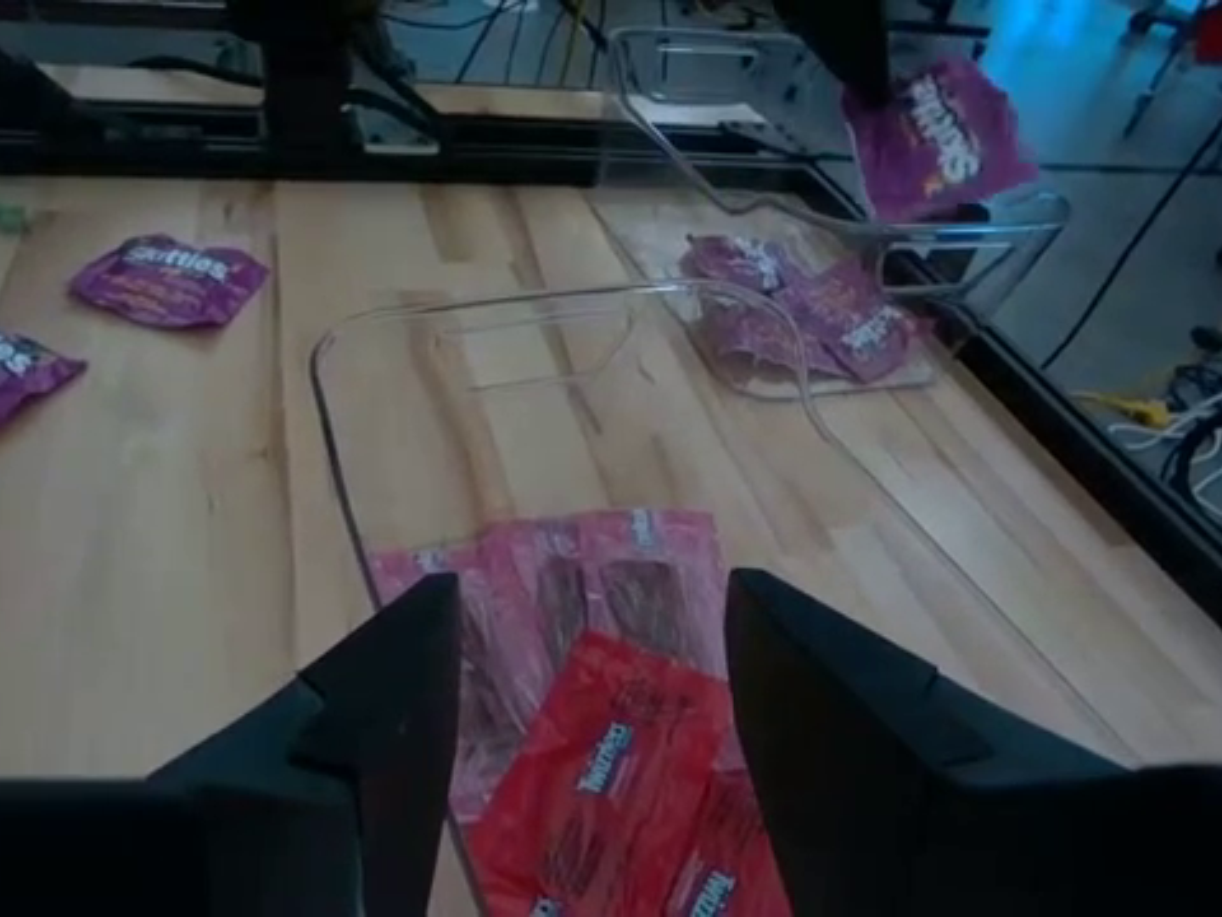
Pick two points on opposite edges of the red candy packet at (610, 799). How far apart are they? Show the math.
Real size ≈ 5.4 cm
Edge pixels: (518, 759), (688, 834)
Apparent size = √((688 - 518)² + (834 - 759)²) = 186 px
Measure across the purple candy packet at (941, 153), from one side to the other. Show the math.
Real size ≈ 6.4 cm
Edge pixels: (916, 78), (959, 204)
Apparent size = √((959 - 916)² + (204 - 78)²) = 133 px
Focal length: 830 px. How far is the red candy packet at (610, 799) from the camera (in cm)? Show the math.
Distance from the camera = focal length · real size / apparent size = 830 · 5.4 / 186 = 24.1 cm
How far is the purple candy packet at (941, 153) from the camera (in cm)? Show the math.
Distance from the camera = focal length · real size / apparent size = 830 · 6.4 / 133 = 39.9 cm
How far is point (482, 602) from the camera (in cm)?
30.7
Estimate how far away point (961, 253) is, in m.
0.508
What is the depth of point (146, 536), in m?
0.317
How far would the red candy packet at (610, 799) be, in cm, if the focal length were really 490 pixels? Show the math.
Distance from the camera = focal length · real size / apparent size = 490 · 5.4 / 186 = 14.2 cm
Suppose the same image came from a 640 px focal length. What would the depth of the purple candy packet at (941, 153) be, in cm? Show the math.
Distance from the camera = focal length · real size / apparent size = 640 · 6.4 / 133 = 30.8 cm
